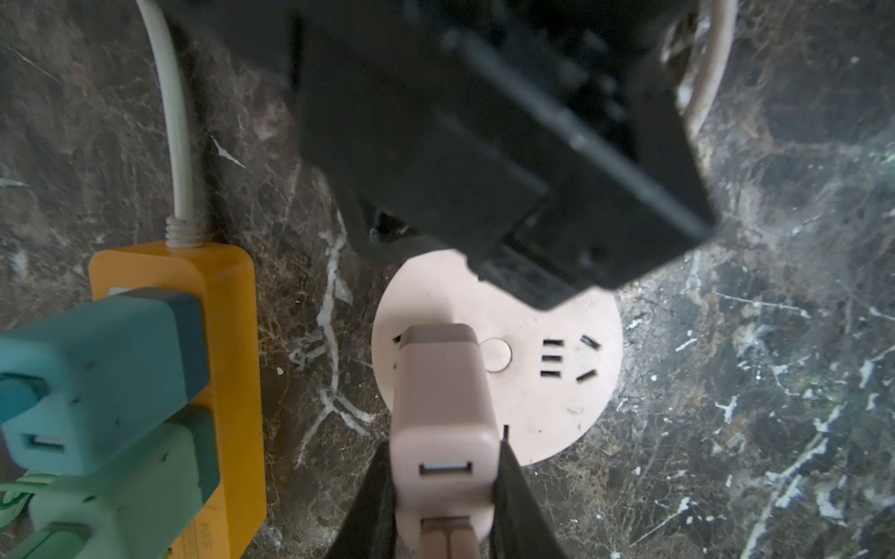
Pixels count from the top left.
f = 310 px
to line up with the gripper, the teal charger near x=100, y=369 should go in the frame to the right.
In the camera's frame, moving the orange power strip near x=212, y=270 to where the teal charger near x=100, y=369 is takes 3mm left, 28mm down and 40mm back.
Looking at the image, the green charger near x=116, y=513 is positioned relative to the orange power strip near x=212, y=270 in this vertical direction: down.
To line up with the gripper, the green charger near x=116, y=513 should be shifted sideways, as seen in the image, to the right.
